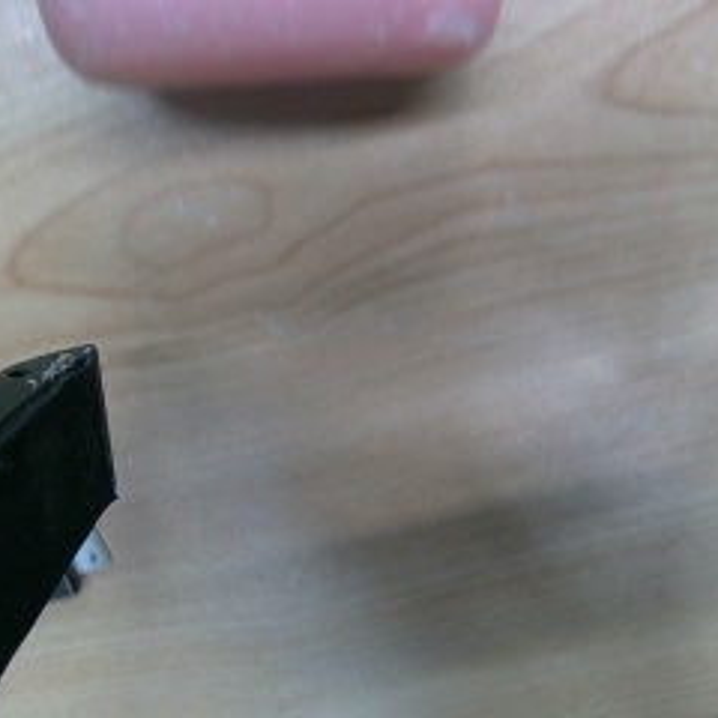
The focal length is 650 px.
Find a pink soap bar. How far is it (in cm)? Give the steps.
Pixel: (163, 43)
Endpoints: (55, 43), (483, 43)
Apparent size = 483 - 55 = 428 px
Actual size ≈ 4.9 cm
Depth = focal length × actual size / apparent size = 650 × 4.9 / 428 = 7.4 cm
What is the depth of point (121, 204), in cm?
10.4
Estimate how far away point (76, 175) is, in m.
0.103
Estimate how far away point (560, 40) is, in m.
0.097
